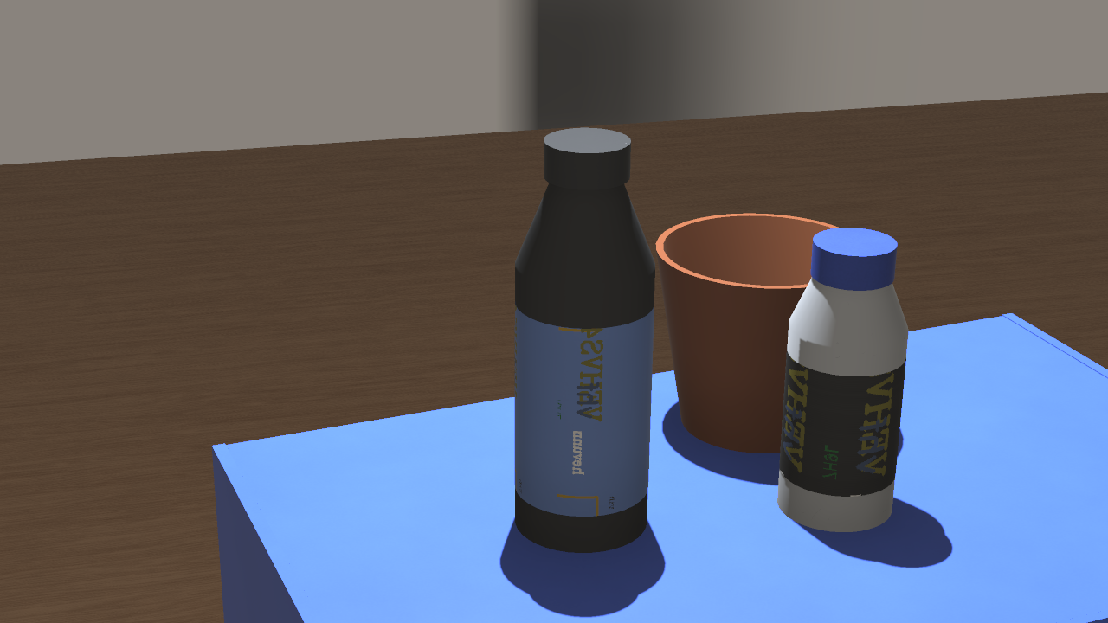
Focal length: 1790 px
(1) Estimate depth: the cup at column 734, row 321. No need to be exact. Write numbers in words.
Solution: sixty-nine centimetres
(2) Report the depth value at point column 686, row 121. No need to be exact. Write numbers in words.
Solution: five hundred eighty-three centimetres
(3) I need to know: is the bottle at column 844, row 386 nearer the camera than point column 500, row 423 is? Reply YES or NO.
Solution: YES
(4) From the camera's point of view, is point column 923, row 315 or point column 708, row 365 farther away?
Solution: point column 923, row 315
(5) Could you estimate how far point column 776, row 589 is from the camera? No need to be exact. Write numbers in words.
Solution: sixty-two centimetres
(6) What's the camera depth reading for point column 972, row 445? No need to be exact. Write numbers in words.
Solution: seventy-three centimetres
(7) Tell me the distance between the camera and point column 866, row 421. No need to be exact. Write numbers in words.
Solution: sixty-five centimetres
